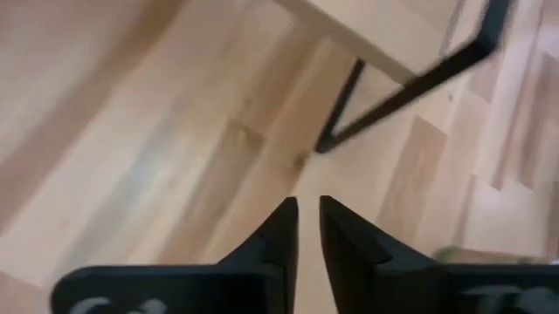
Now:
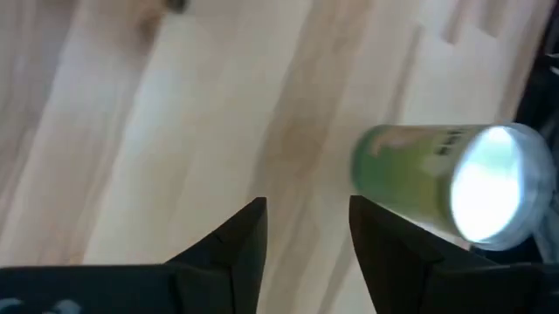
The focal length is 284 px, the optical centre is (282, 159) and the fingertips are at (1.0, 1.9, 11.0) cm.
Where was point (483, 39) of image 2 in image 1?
[522, 189]
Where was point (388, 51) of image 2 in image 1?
[452, 191]
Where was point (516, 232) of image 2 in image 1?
out of view
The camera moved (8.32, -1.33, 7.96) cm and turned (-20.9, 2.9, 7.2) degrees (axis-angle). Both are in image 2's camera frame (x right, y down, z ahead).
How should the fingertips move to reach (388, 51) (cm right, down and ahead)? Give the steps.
Same point in image 1: (452, 191)
Lens distortion: small
Without the rotation = (452, 191) rotated by (20.9, -2.9, -7.2) degrees = (435, 65)
Disparity in x = 435 - 388 = 47 px
Pixels from centre = 435 - 282 = 153 px
Depth = (focal length * move right - pixels from centre * move ahead) / disparity = (284 * 8.32 - 153 * 7.96) / 47 = (2362.88 - 1217.88) / 47 = 1145 / 47 = 24.4 cm
Right of the camera = (x - centre x) * depth / focal length = (388 - 282) * 24.4 / 284 = 9.1 cm
Down from the camera = (y - centre y) * depth / focal length = (51 - 159) * 24.4 / 284 = -9.3 cm
Offset = (right, down, depth) - fingertips = (9.1, -9.3, 24.4) - (1.0, 1.9, 11.0) = (8.1, -11.2, 13.4) cm
Would closing now pinch that exact spot? no
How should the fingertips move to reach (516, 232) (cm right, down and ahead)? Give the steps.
Same point in image 1: out of view, so can't triangulate
Depth by eye: about 16.1 cm
Right of the camera: about 13.5 cm
Down from the camera: about 4.2 cm
Offset = (right, down, depth) - fingertips = (13.5, 4.2, 16.1) - (1.0, 1.9, 11.0) = (12.5, 2.3, 5.1) cm
Would closing now pinch that exact spot? no
